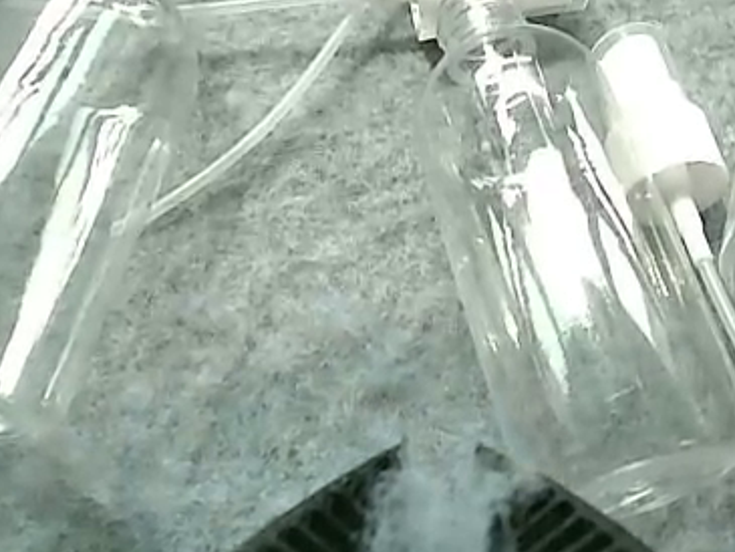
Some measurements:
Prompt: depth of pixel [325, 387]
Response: Roughly 18.4 cm.

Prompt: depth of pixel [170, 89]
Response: Roughly 20.8 cm.

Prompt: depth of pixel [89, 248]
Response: Roughly 18.8 cm.

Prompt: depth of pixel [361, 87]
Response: Roughly 22.1 cm.

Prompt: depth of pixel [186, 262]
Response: Roughly 20.1 cm.

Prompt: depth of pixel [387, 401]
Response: Roughly 18.1 cm.

